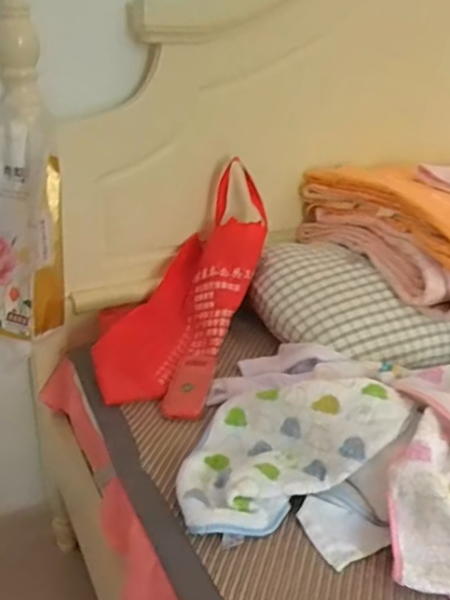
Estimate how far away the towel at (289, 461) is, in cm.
68.1
